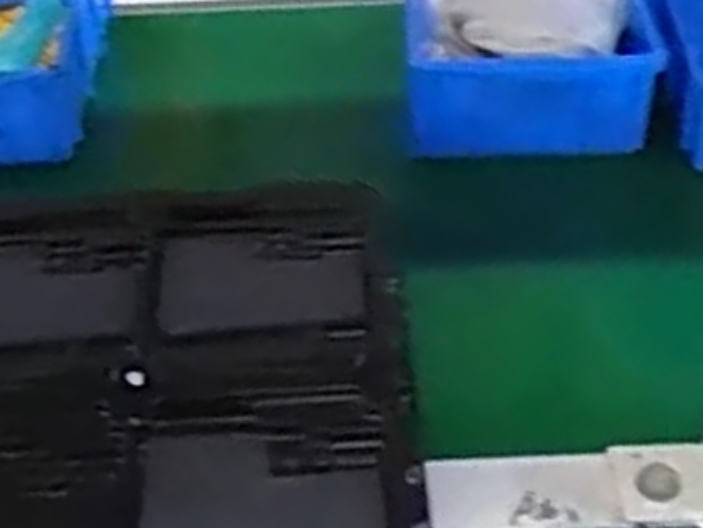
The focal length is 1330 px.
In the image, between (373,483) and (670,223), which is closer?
(373,483)

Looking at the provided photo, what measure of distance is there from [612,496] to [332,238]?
0.18 metres

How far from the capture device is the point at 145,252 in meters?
0.61

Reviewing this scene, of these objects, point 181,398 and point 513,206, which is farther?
point 513,206

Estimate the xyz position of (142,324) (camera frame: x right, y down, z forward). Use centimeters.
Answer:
(-9.1, 2.6, 57.9)

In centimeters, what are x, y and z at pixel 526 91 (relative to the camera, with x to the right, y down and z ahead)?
(9.1, -8.9, 68.8)

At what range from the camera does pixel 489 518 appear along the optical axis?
20.87 inches

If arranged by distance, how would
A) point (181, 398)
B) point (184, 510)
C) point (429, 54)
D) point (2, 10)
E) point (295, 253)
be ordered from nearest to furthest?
point (184, 510)
point (181, 398)
point (295, 253)
point (429, 54)
point (2, 10)

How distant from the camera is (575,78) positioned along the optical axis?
0.68 meters

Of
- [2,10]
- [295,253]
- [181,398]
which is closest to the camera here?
[181,398]

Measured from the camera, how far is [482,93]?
2.265ft

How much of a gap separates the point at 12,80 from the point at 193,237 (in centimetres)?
14.7

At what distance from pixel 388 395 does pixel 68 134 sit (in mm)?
291

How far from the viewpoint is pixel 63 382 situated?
0.55 metres

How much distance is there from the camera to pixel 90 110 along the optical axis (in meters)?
0.74

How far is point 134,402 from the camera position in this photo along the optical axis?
534 millimetres

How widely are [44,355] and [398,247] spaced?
21.9 cm

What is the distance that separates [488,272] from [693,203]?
0.392 ft

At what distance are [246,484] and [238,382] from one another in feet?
0.19

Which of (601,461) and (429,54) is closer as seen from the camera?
(601,461)

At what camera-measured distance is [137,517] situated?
49.1 centimetres

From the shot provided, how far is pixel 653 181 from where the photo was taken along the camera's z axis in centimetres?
72.3

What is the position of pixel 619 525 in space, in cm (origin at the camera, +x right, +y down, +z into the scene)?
(10.7, 10.4, 52.8)
